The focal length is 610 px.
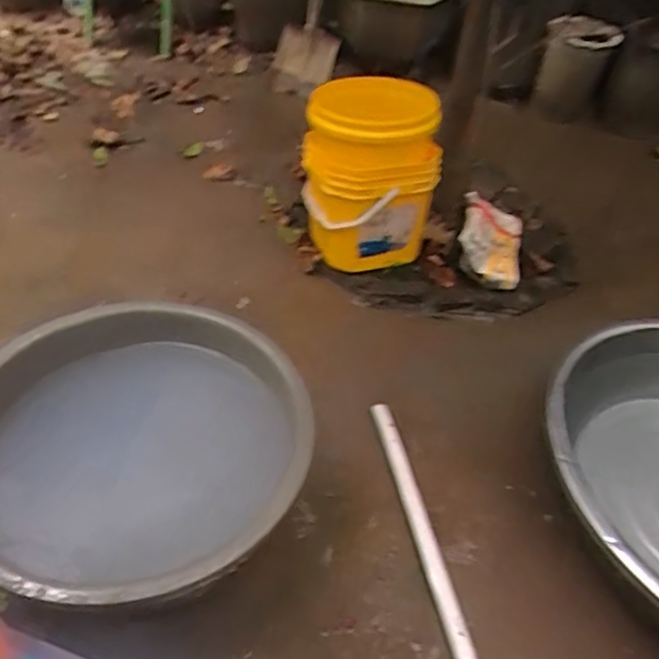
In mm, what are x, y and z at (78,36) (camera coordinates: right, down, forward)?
(-846, -988, 2028)

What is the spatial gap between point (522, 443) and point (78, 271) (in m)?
0.961

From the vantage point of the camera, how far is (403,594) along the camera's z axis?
0.904m

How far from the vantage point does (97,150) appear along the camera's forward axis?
1626mm

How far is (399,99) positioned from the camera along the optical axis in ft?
4.115

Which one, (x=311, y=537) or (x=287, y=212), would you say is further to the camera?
(x=287, y=212)

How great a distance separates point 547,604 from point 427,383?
46.2 centimetres

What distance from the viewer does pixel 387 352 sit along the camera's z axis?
4.251 feet

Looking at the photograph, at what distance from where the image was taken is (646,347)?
3.700 feet

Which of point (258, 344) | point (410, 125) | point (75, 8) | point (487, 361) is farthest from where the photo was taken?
point (75, 8)

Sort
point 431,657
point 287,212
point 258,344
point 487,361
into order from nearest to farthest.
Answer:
1. point 431,657
2. point 258,344
3. point 487,361
4. point 287,212

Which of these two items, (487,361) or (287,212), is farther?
(287,212)

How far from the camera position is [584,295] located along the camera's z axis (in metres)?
1.422

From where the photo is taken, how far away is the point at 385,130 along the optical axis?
1.131 m

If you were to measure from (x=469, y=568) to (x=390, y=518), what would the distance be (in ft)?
0.512

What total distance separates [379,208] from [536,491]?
594mm

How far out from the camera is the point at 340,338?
131.8 centimetres

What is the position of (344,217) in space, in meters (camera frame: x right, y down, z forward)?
(0.030, -0.233, 1.265)

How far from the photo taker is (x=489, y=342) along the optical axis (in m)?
1.306

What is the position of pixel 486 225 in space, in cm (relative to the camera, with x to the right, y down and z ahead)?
(34.7, -23.0, 135.6)

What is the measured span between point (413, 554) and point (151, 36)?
2.098m

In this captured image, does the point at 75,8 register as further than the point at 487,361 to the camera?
Yes

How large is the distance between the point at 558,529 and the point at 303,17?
1839 mm
